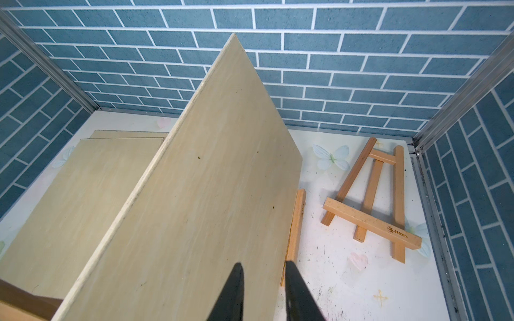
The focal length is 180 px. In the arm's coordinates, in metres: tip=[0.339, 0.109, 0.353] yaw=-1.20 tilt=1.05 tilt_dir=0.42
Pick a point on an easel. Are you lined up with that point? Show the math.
Easel: pixel (402, 239)
Spot straight below the gripper: (270, 286)
Gap right in the image ≈ 0.271 m
Gap up in the image ≈ 0.080 m
Image right, in the arm's axes = (cos(yaw), sin(yaw)) = (cos(-1.20), sin(-1.20)) = (0.362, -0.932)
Image up, in the arm's axes = (-sin(yaw), cos(yaw)) = (0.932, 0.362)
Move = gap right × image right + gap up × image up = 0.271 × (0.362, -0.932) + 0.080 × (0.932, 0.362) = (0.173, -0.224) m
Goal = tip + move = (0.339, 0.109) + (0.173, -0.224) = (0.512, -0.115) m
Distance to move = √(0.173² + (-0.224)²) = 0.283 m
Lined up (within 0.02 m)? 0.283 ≥ 0.02, so no
